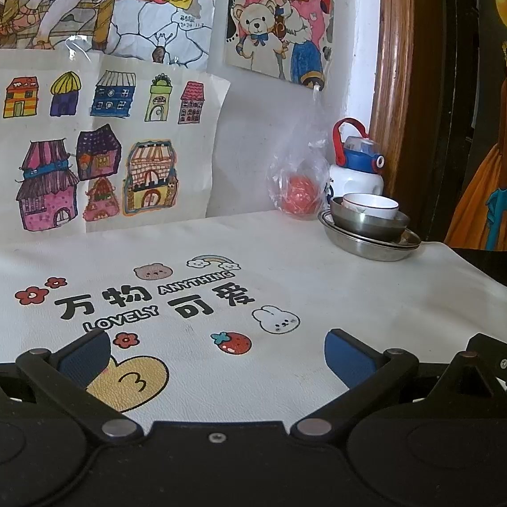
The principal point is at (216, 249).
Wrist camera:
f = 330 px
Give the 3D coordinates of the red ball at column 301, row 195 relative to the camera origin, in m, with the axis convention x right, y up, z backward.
(0.143, 0.097, -0.545)
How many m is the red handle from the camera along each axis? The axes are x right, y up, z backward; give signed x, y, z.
(0.219, 0.165, -0.544)
